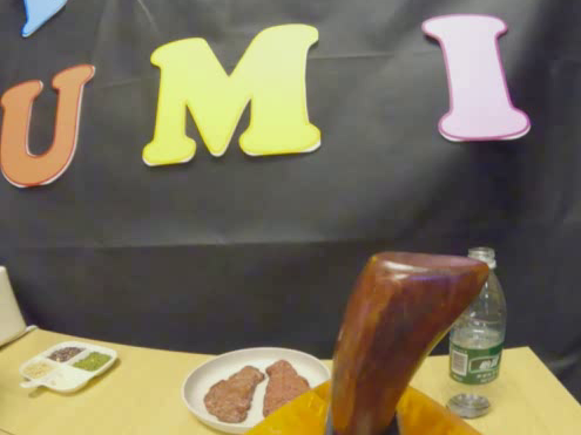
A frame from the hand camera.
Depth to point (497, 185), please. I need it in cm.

about 57.8 centimeters

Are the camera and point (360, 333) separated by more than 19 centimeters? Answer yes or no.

no

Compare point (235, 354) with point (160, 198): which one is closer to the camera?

point (235, 354)

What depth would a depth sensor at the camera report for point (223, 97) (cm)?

about 66.3 centimeters

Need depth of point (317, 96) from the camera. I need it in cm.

about 63.2 centimeters

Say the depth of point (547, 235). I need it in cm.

about 57.6 centimeters

